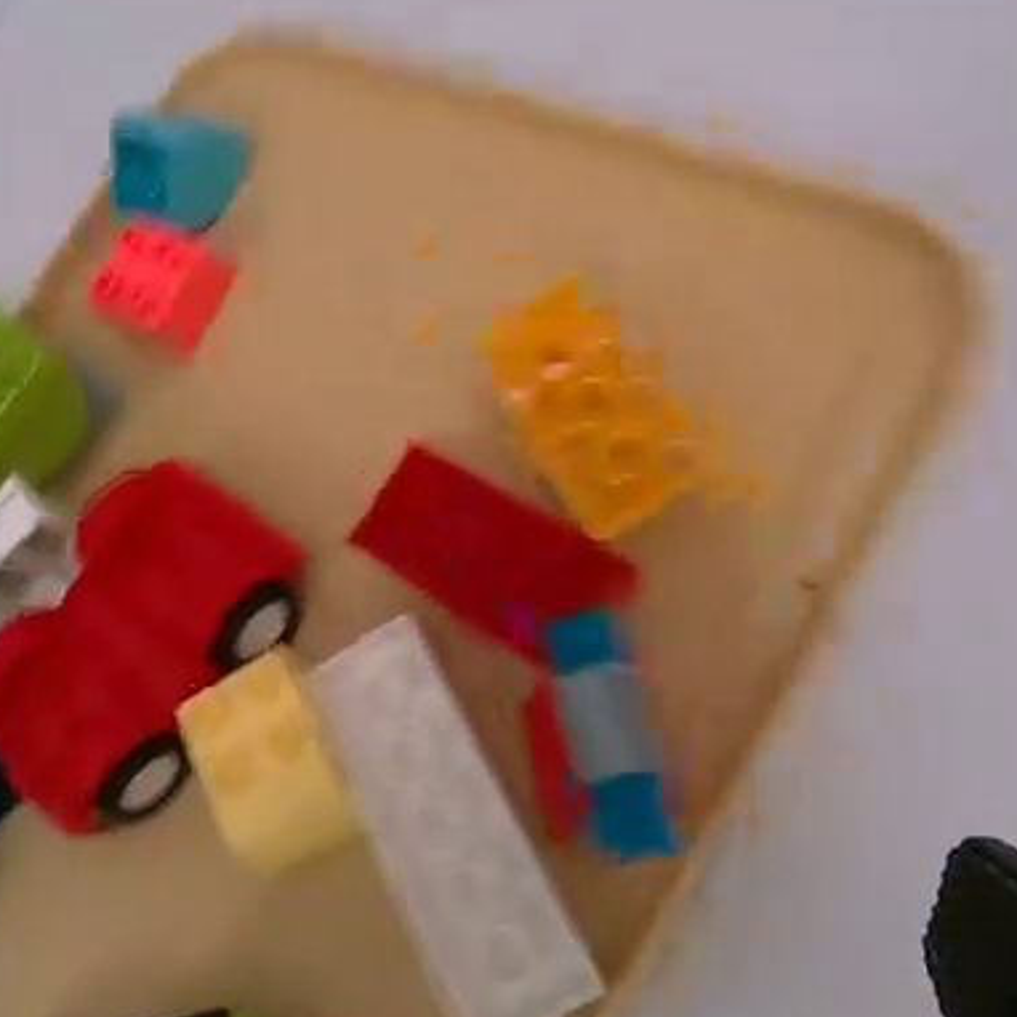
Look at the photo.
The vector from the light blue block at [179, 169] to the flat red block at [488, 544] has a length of 17 centimeters.
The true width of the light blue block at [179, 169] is 4 centimeters.
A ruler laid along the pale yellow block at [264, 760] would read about 5 centimeters.
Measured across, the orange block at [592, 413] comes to 4 centimeters.
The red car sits 27 centimeters from the camera.
